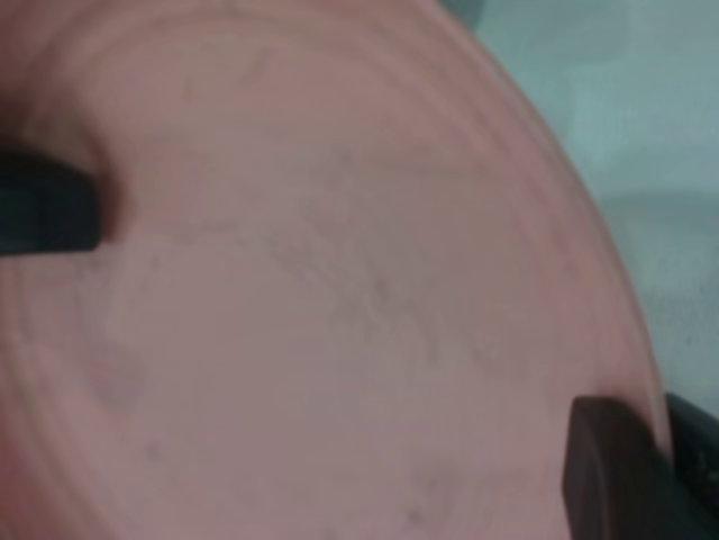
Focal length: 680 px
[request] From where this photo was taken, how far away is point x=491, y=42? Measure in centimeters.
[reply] 33.4 cm.
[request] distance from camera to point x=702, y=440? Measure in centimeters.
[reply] 10.8 cm.
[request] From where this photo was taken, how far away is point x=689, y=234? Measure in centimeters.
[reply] 24.0 cm.
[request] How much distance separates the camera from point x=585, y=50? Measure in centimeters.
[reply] 29.2 cm.
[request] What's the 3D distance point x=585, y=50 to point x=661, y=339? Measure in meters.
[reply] 0.130 m.
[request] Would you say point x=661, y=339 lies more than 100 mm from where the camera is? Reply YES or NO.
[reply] YES.
